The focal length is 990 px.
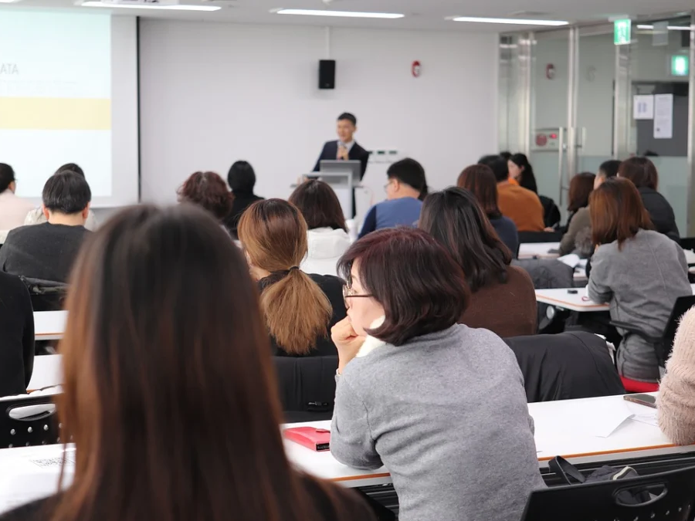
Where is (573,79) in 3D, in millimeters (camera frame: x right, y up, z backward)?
(2647, 2129, -11726)

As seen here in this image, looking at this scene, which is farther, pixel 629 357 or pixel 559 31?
pixel 559 31

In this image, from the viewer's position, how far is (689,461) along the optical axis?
298cm

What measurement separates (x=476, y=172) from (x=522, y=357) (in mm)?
3539

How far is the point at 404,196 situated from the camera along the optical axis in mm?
6765

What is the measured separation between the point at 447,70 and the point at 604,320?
7492mm

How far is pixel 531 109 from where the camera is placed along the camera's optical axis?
40.7ft

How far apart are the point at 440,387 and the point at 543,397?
1.17m

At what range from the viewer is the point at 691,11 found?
10.1 meters

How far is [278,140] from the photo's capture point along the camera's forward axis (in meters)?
11.6

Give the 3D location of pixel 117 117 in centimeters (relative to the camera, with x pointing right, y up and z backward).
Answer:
(-245, 152, -1044)

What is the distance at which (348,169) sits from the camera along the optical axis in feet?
28.7

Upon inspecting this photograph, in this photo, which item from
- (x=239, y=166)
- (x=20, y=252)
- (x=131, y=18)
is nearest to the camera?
(x=20, y=252)

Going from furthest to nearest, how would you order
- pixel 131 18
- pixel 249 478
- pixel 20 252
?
pixel 131 18 → pixel 20 252 → pixel 249 478

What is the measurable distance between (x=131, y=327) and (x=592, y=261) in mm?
4473

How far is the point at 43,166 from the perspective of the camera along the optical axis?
10.3 m

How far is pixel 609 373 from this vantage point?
10.7 ft

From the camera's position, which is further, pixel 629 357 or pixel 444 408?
pixel 629 357

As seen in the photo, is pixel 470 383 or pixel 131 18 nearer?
pixel 470 383

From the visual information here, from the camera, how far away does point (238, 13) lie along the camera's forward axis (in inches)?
408

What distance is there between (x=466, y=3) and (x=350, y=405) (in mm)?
8111

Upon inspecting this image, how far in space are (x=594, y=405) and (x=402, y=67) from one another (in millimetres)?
9534

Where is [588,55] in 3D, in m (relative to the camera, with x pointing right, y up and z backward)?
(2.79, 2.37, -11.59)
